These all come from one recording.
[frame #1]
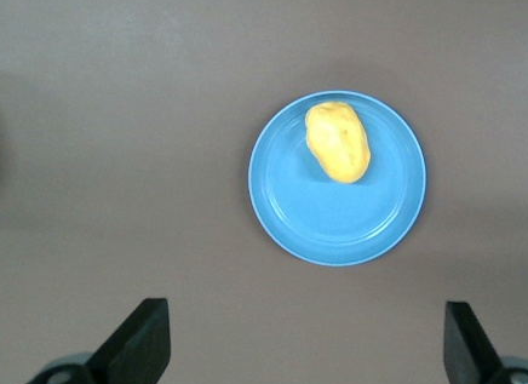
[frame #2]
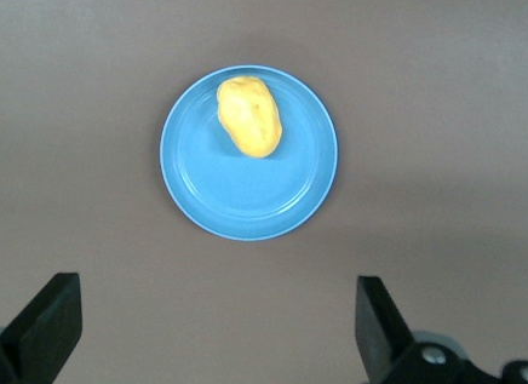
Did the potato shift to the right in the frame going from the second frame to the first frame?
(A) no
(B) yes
(B)
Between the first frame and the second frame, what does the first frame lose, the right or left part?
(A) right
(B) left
(A)
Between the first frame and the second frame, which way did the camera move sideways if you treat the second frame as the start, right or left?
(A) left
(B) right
(A)
